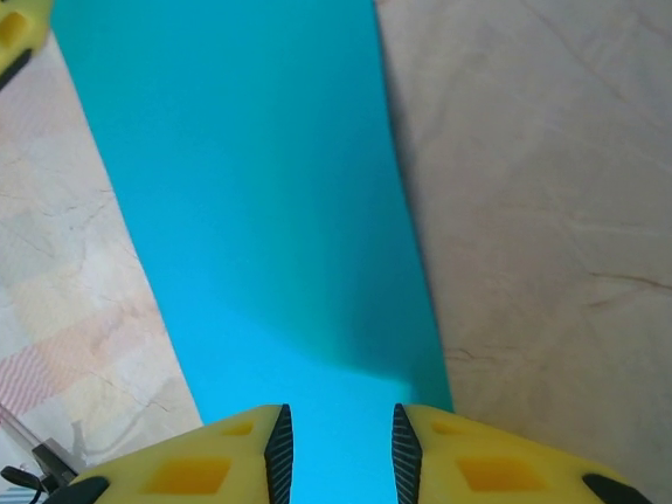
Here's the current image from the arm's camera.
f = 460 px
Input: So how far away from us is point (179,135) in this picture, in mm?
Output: 108 mm
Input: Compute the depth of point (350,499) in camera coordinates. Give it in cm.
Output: 12.7 cm
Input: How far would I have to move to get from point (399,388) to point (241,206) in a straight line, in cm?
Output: 5.3 cm
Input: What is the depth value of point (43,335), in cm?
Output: 26.6 cm
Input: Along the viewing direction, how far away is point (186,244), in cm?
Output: 12.6 cm
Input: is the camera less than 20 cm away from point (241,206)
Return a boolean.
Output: True
